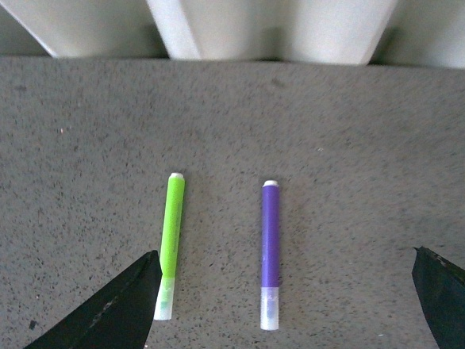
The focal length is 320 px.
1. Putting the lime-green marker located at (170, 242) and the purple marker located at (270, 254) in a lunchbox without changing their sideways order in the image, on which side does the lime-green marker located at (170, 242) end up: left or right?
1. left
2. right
1.
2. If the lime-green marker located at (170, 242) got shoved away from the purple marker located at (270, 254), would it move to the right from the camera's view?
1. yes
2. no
2.
